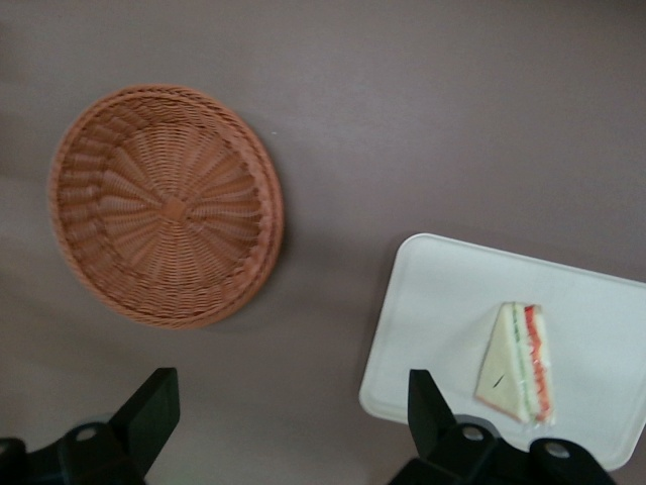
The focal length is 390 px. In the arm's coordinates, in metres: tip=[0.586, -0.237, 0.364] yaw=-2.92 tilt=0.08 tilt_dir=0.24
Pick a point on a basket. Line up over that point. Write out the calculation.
Basket: at (167, 201)
Spot straight below the gripper: (336, 242)
Error right in the image ~ -0.218 m
Error up in the image ~ 0.055 m
Image right, in the arm's axes = (cos(yaw), sin(yaw)) = (cos(-2.92), sin(-2.92)) = (-0.976, -0.220)
Image up, in the arm's axes = (-sin(yaw), cos(yaw)) = (0.220, -0.976)
Move = error right * image right + error up * image up = -0.218 * (-0.976, -0.220) + 0.055 * (0.220, -0.976) = (0.225, -0.006) m
Goal = tip + move = (0.586, -0.237) + (0.225, -0.006) = (0.811, -0.243) m
Distance to move = sqrt(0.225**2 + (-0.006)**2) = 0.225 m
Already lined up (within 0.02 m)? 0.225 >= 0.02, so no
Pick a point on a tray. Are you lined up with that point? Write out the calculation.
Tray: at (449, 285)
Spot straight below the gripper: (336, 242)
Error right in the image ~ 0.148 m
Error up in the image ~ -0.057 m
Image right, in the arm's axes = (cos(yaw), sin(yaw)) = (cos(-2.92), sin(-2.92)) = (-0.976, -0.220)
Image up, in the arm's axes = (-sin(yaw), cos(yaw)) = (0.220, -0.976)
Move = error right * image right + error up * image up = 0.148 * (-0.976, -0.220) + (-0.057) * (0.220, -0.976) = (-0.157, 0.023) m
Goal = tip + move = (0.586, -0.237) + (-0.157, 0.023) = (0.429, -0.214) m
Distance to move = sqrt((-0.157)**2 + 0.023**2) = 0.159 m
Lined up (within 0.02 m)? 0.159 >= 0.02, so no
